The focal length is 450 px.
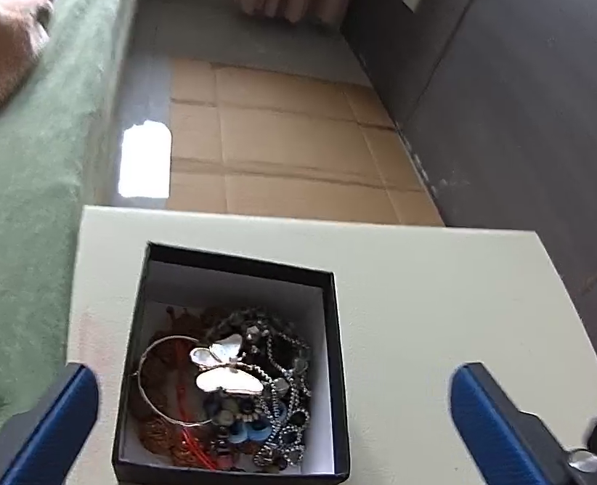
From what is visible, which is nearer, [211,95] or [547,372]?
[547,372]

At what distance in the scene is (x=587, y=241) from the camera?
699 millimetres

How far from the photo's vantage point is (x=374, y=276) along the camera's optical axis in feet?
1.093

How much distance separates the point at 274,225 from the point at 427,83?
3.344 ft

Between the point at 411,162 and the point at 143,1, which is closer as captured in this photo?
the point at 411,162

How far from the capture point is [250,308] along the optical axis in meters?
0.254

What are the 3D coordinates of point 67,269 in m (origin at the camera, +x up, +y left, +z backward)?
(-0.017, 0.149, -0.262)

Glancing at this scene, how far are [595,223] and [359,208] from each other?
54.4 cm

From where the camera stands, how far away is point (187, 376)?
8.61 inches

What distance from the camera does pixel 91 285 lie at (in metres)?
0.255

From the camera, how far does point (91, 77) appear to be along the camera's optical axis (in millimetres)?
400

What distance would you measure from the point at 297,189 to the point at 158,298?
2.655ft

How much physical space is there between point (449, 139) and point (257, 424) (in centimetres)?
103.7

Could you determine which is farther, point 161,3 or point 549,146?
point 161,3

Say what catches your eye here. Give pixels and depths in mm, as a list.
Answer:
- black open box [336,374]: 212 mm
- white table [449,301]: 342 mm

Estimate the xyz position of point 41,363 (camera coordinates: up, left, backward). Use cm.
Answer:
(-6.9, 14.4, -21.6)

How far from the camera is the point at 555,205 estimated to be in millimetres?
778

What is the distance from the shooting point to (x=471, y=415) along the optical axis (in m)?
0.099
